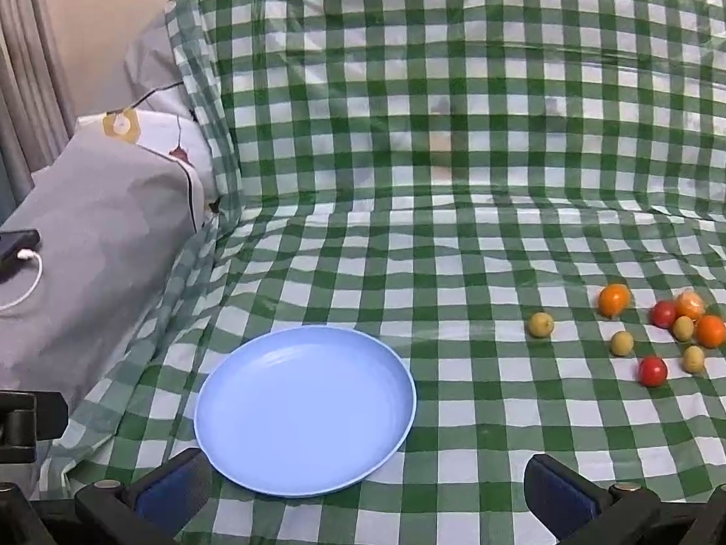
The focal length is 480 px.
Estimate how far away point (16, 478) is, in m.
0.327
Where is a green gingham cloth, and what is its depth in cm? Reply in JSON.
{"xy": [456, 135], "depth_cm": 67.7}
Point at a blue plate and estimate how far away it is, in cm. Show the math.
Location: (306, 409)
Edges: (196, 435), (414, 387)
Size in pixels = √((414 − 196)² + (435 − 387)²) = 223 px
Real size ≈ 19.5 cm
Depth = focal length × real size / size in pixels = 480 × 19.5 / 223 = 42.0 cm
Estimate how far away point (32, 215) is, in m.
0.452
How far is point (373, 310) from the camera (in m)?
0.543
